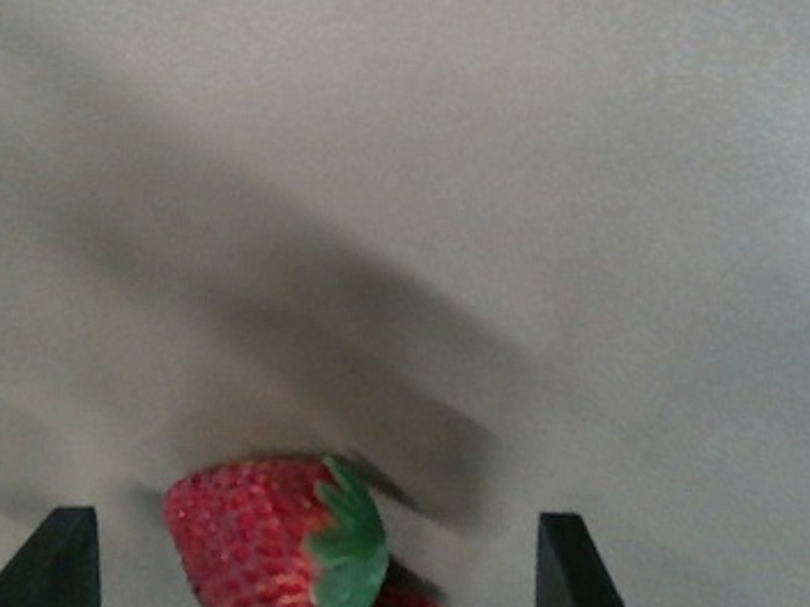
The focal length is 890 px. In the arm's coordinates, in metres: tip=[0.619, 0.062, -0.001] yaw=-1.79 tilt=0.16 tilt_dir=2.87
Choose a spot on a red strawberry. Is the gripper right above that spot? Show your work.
Red strawberry: at (277, 536)
Where the gripper would land: (324, 543)
Error right in the image ≈ -0.006 m
Error up in the image ≈ 0.017 m
Image right, in the arm's axes = (cos(yaw), sin(yaw)) = (cos(-1.79), sin(-1.79)) = (-0.217, -0.976)
Image up, in the arm's axes = (-sin(yaw), cos(yaw)) = (0.976, -0.217)
Move = error right · image right + error up · image up = -0.006 · (-0.217, -0.976) + 0.017 · (0.976, -0.217) = (0.018, 0.002) m
Target = tip + move = (0.619, 0.062) + (0.018, 0.002) = (0.637, 0.064) m
Length of the move = √(0.018² + 0.002²) = 0.018 m
Lined up (within 0.02 m)? 0.018 < 0.02, so yes
